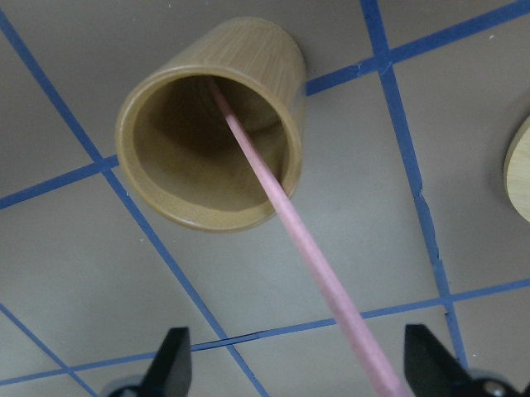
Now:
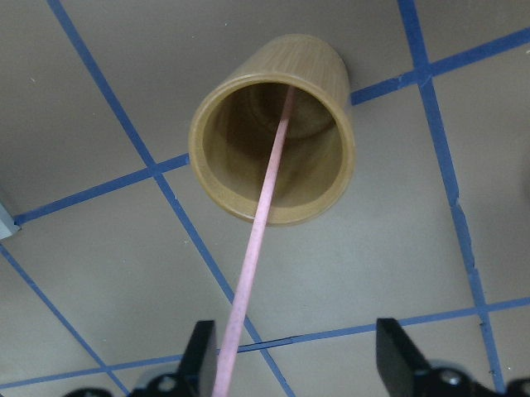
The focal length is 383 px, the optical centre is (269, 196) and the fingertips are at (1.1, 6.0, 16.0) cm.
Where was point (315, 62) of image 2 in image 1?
[259, 50]
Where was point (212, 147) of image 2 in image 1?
[146, 147]
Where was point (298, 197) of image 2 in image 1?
[245, 199]
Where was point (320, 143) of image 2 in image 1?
[274, 137]
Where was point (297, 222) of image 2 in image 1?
[244, 228]
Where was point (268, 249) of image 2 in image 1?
[229, 245]
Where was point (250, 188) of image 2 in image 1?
[195, 189]
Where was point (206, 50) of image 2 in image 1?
[150, 36]
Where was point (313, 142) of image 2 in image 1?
[267, 136]
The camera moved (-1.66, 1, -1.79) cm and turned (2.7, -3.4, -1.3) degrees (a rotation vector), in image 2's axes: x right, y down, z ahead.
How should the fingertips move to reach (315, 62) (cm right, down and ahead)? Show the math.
Match in image 1: (259, 50)
Lens distortion: small
Without the rotation = (259, 50) rotated by (-2.7, 3.4, 1.3) degrees = (285, 70)
Parallax in x = 285 - 315 = -30 px
Pixels from centre = 285 - 269 = 16 px
Depth = (focal length * move right - pixels from centre * move ahead) / parallax = (383 * (-1.66) - 16 * (-1.79)) / (-30) = (-635.78 - (-28.64)) / (-30) = -607.14 / (-30) = 20.2 cm
Right of the camera = (x - centre x) * depth / focal length = (315 - 269) * 20.2 / 383 = 2.4 cm
Down from the camera = (y - centre y) * depth / focal length = (62 - 196) * 20.2 / 383 = -7.1 cm
Offset = (right, down, depth) - fingertips = (2.4, -7.1, 20.2) - (1.1, 6.0, 16.0) = (1.3, -13.1, 4.2) cm
Is that point where the fingertips would close? no
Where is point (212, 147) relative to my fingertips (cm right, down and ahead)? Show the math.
Match in image 1: (146, 147)
Lens distortion: small
Without the rotation = (146, 147) rotated by (-2.7, 3.4, 1.3) degrees = (172, 163)
Parallax in x = 172 - 212 = -40 px
Pixels from centre = 172 - 269 = -97 px
Depth = (focal length * move right - pixels from centre * move ahead) / parallax = (383 * (-1.66) - (-97) * (-1.79)) / (-40) = (-635.78 - 173.63) / (-40) = -809.41 / (-40) = 20.2 cm
Right of the camera = (x - centre x) * depth / focal length = (212 - 269) * 20.2 / 383 = -3.0 cm
Down from the camera = (y - centre y) * depth / focal length = (147 - 196) * 20.2 / 383 = -2.6 cm
Offset = (right, down, depth) - fingertips = (-3.0, -2.6, 20.2) - (1.1, 6.0, 16.0) = (-4.1, -8.6, 4.2) cm
Is that point where the fingertips would close? no
